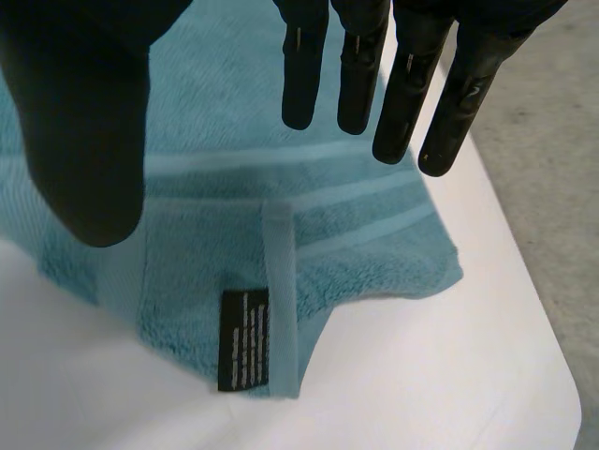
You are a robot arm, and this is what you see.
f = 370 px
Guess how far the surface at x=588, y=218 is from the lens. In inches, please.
20.0 inches.
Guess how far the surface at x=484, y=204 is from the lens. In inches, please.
21.3 inches.
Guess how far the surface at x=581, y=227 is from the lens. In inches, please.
20.3 inches.
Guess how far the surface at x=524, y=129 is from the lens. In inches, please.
21.5 inches.
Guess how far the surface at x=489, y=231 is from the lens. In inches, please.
20.6 inches.
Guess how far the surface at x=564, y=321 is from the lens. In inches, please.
21.5 inches.
